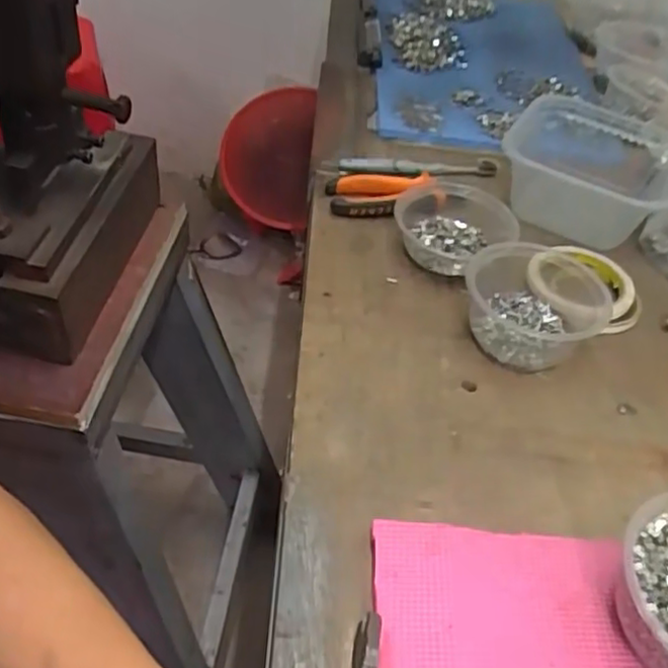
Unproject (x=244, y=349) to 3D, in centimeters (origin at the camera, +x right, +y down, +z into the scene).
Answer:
(-20.5, 3.6, 156.2)

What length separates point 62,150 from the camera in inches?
21.26

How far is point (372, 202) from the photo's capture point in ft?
2.217

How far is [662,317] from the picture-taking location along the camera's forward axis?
0.622m

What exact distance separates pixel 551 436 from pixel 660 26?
0.793 m

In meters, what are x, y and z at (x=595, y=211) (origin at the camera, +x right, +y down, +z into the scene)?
(0.251, -0.118, 0.652)

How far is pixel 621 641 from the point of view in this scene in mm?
404

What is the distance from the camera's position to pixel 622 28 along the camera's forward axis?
1021 mm

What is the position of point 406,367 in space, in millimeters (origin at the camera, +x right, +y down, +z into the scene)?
(59, 27, 551)

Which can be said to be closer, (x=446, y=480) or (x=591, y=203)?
(x=446, y=480)

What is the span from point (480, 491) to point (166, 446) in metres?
0.731

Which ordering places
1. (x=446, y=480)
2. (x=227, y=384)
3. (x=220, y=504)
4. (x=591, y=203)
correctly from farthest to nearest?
(x=220, y=504) > (x=227, y=384) > (x=591, y=203) > (x=446, y=480)

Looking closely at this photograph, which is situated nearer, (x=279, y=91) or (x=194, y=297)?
(x=194, y=297)

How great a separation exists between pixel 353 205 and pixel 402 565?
372 millimetres

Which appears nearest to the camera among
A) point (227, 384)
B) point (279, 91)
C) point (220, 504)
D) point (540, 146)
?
point (540, 146)

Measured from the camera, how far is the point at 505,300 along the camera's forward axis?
1.956 feet

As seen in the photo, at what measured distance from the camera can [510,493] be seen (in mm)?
478

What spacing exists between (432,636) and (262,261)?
1309 millimetres

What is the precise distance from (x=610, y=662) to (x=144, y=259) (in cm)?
49.9

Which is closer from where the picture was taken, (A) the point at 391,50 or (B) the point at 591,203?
(B) the point at 591,203

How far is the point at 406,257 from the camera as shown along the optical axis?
0.642 meters

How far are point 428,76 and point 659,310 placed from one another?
1.521 ft

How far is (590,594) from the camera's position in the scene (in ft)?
1.385
